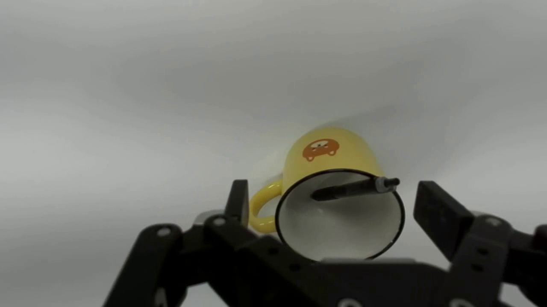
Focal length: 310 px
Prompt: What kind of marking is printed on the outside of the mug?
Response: a small reddish-orange cartoon picture

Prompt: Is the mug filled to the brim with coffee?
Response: No, it isn't filled with coffee.

Prompt: Range to the point near (380, 185)? In cm, please. No need to be exact. Number only.
Response: 20

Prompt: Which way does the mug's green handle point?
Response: The handle is yellow, not green, and it points to the left.

Prompt: Work out how far the point at (439, 17) is from the camera's viewpoint. In cm, please. No need to be exact. Number only.
Response: 24

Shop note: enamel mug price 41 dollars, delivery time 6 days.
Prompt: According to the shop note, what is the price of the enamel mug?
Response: 41 dollars

Prompt: what depth is the point at (318, 102) at
In cm, please. No need to be exact. Number only.
Response: 28

Prompt: Estimate depth: the point at (266, 24). In cm, please. No need to be exact. Number only.
Response: 25

